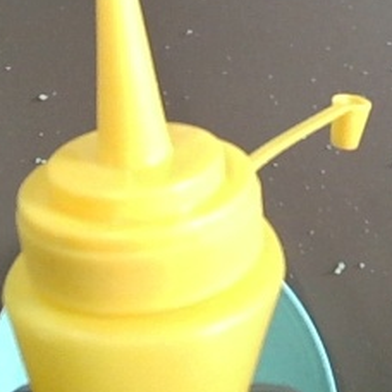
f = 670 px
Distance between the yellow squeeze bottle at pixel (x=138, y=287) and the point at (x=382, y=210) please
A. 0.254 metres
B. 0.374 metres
A
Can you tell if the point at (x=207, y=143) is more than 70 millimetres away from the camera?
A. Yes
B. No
A
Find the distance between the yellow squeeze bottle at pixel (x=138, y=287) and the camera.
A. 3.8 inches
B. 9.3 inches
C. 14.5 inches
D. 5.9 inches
A
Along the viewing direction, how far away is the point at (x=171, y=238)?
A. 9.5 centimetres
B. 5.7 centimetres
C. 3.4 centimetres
A
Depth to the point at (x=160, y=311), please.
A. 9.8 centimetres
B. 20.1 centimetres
A
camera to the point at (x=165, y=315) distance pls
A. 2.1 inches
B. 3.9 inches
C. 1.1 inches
B
